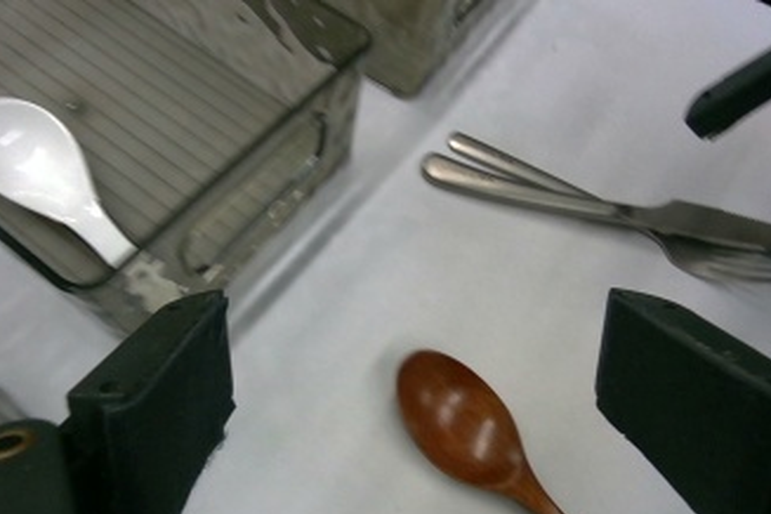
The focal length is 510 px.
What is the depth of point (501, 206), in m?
0.277
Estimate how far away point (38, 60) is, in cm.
27.6
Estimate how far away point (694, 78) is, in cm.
34.1
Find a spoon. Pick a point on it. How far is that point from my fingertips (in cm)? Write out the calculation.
Where the fingertips would meet: pixel (418, 317), depth ≈ 11.4 cm
Spoon: pixel (22, 154), depth ≈ 23.0 cm
Forward = object depth - fingertip depth = 23.0 - 11.4 = 11.6 cm
Right of the fingertips ≈ -16.9 cm
Down from the fingertips ≈ -6.6 cm
Distance = √(forward² + right² + down²) = √(11.6² + (-16.9)² + (-6.6)²) = 21.5 cm
